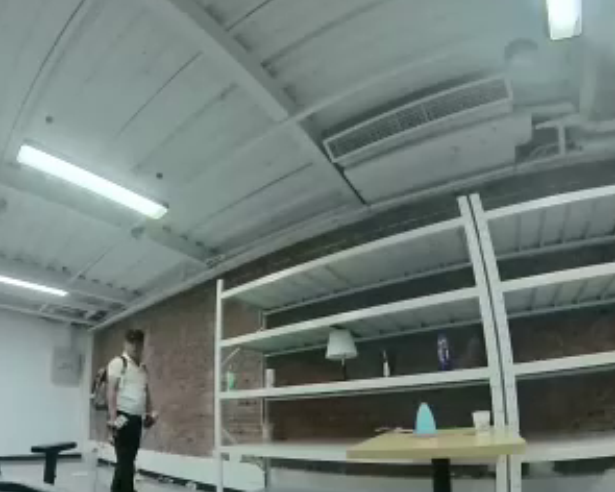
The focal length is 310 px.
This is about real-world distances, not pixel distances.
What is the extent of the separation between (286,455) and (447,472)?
109.4cm

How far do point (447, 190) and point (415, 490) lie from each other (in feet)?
7.505

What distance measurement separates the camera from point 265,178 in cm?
292.6

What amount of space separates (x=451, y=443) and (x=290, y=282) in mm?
1683

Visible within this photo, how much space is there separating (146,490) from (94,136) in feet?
11.287

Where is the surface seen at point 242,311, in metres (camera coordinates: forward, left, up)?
(3.268, 0.690, -0.672)

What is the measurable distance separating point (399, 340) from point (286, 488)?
155.6 centimetres

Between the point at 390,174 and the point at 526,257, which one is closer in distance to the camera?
the point at 526,257

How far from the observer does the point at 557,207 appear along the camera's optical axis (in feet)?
4.967

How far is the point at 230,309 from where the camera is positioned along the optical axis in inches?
133.46

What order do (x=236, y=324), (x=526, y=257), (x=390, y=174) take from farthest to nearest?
(x=236, y=324) > (x=390, y=174) > (x=526, y=257)

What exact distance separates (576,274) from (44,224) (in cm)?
449.6

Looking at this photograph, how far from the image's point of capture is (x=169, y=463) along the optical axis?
2974 millimetres

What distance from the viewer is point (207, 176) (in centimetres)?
276.9

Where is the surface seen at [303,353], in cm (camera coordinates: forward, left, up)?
(265.7, 3.8, -93.1)

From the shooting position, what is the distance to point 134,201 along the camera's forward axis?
2386 mm

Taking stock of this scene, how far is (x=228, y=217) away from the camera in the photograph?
3412 mm

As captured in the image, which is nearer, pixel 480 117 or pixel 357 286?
pixel 480 117

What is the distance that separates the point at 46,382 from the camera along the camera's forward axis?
4.272 m

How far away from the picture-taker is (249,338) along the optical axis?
7.300 feet

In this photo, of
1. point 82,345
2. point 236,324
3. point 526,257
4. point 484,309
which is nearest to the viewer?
point 484,309

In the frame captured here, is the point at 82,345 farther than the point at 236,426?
Yes

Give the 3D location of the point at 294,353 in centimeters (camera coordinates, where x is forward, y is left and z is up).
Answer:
(270.2, 11.5, -94.6)
